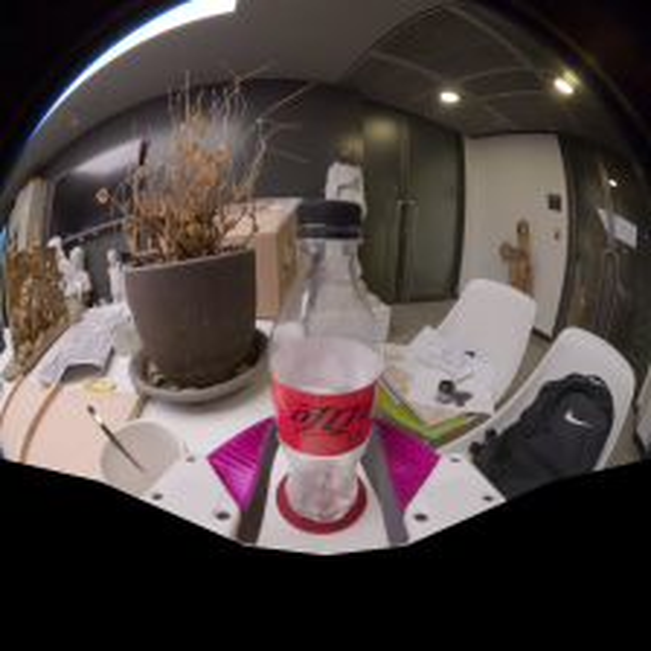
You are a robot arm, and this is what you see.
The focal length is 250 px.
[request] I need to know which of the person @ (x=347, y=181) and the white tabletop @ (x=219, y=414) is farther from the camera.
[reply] Of the two, the person @ (x=347, y=181) and the white tabletop @ (x=219, y=414), the farther is the person.
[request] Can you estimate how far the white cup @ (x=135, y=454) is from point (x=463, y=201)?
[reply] Point (x=463, y=201) and the white cup @ (x=135, y=454) sit about 4.0 meters from each other.
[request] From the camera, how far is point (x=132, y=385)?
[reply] Looking through the camera, point (x=132, y=385) is about 0.3 meters away.
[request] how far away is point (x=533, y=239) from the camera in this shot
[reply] The distance from the camera to point (x=533, y=239) is 2.1 meters.
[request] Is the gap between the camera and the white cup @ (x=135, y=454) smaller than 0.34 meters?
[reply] yes
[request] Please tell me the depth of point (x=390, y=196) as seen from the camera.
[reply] Along the camera's viewing axis, point (x=390, y=196) is 2.7 meters out.
